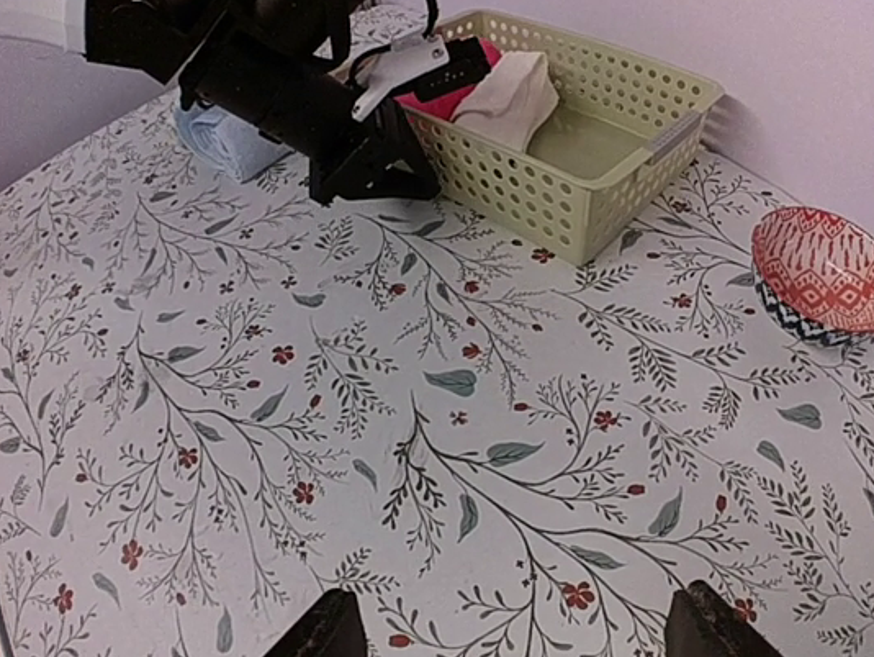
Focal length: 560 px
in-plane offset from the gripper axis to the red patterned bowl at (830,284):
right: 0.243 metres, then down: 0.041 metres
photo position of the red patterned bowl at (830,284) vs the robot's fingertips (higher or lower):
higher
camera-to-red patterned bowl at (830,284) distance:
0.372 metres
